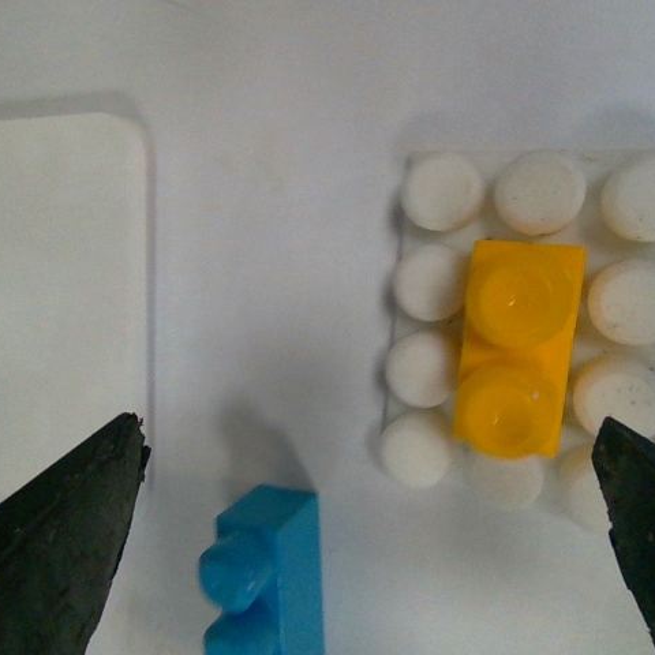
The approach-axis offset between the TCP and the yellow block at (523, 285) is 6.3 cm.
Taken left-right from the claw, the yellow block is located 5.1 cm right.
